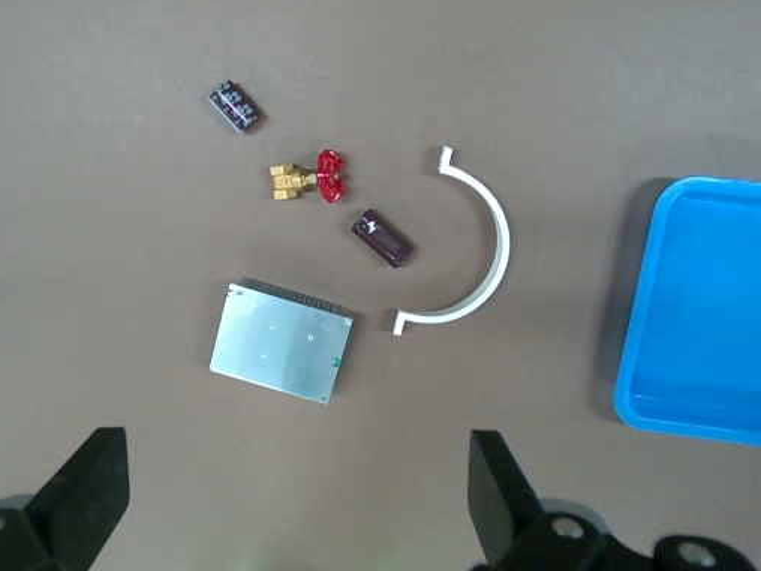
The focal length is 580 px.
Question: Please say if the grey metal box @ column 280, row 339 is on the left or right of the tool.
Answer: Left

Question: The red valve — how much sideways and how much up or down to line up?
Answer: Right 0.3 inches, up 3.6 inches

Question: In the direction the gripper is pointing, how far off is the red valve?
Answer: 15.9 inches

Question: how much further forward from the fingertips to the grey metal box
Answer: 16.8 inches

